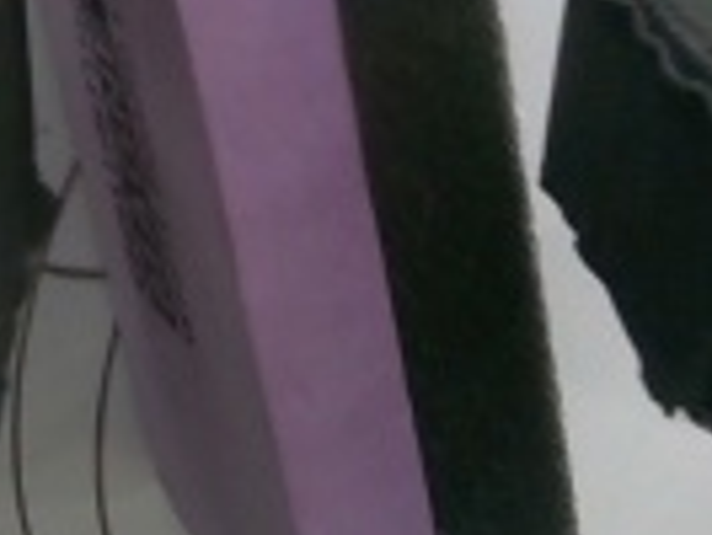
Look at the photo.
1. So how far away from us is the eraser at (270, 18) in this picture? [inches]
3.7 inches.
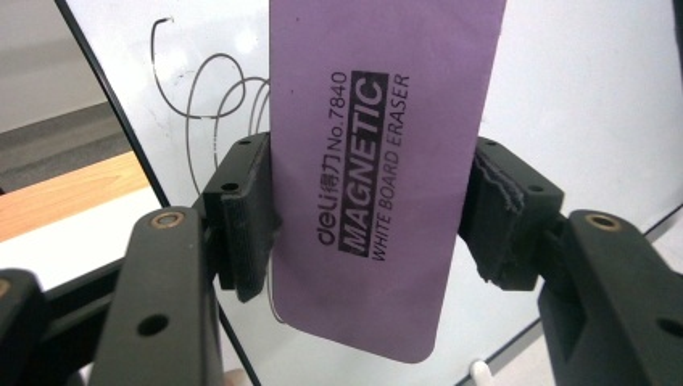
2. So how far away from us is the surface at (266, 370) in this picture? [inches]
6.4 inches.
